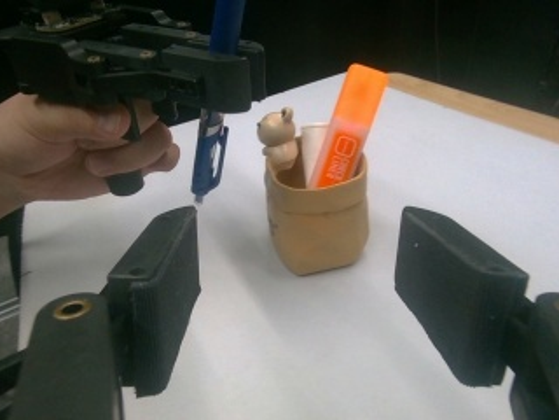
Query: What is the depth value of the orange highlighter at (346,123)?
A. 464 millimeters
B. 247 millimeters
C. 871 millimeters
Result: B
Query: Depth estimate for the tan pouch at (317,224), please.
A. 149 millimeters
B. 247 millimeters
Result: B
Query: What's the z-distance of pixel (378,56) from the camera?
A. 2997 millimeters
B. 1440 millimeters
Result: B
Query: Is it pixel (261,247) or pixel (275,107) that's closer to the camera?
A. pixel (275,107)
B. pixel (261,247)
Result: B
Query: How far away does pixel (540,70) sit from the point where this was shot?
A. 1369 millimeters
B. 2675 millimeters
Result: A
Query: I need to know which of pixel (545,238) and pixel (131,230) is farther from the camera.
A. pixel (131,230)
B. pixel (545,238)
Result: A
